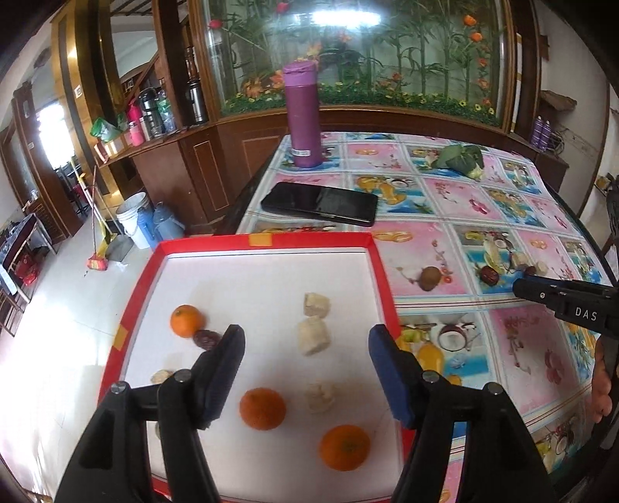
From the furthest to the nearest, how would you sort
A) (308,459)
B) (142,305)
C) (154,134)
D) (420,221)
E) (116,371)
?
(154,134) → (420,221) → (142,305) → (116,371) → (308,459)

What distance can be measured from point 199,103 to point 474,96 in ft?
5.422

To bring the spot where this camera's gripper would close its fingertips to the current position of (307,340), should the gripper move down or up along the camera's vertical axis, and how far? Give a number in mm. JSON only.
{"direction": "down", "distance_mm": 22}

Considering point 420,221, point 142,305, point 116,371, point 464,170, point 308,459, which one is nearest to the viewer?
point 308,459

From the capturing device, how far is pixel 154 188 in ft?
4.245

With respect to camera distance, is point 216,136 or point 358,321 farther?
point 216,136

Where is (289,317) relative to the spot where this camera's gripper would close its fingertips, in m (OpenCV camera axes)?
(-0.014, 0.011, 0.084)

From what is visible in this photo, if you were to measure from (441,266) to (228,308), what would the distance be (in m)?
0.242

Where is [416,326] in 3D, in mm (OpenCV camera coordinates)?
(105, 57, 204)

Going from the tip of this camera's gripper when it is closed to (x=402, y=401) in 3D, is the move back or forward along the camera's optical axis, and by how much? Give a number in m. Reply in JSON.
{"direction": "back", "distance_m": 0.062}

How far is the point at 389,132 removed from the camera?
1.063 m

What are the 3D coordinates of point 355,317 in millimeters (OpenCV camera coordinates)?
(45, 47, 212)

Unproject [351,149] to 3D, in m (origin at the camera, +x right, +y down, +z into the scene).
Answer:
(0.105, -0.270, 0.493)

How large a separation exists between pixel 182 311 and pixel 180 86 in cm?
148.9

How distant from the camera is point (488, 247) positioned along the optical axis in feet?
0.861

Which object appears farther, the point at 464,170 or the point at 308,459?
the point at 464,170

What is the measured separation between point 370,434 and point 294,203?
11.73 inches

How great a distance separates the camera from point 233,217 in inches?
13.37

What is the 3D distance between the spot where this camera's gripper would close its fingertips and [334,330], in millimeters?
81

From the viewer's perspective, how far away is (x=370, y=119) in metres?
1.028

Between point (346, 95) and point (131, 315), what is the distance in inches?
52.64

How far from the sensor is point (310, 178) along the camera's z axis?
41.6 centimetres

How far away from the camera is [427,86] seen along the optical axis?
0.907 metres

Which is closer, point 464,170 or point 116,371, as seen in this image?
point 116,371

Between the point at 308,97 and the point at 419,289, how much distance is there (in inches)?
14.38

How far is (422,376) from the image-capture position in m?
0.073

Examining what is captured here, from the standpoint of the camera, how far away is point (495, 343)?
175mm
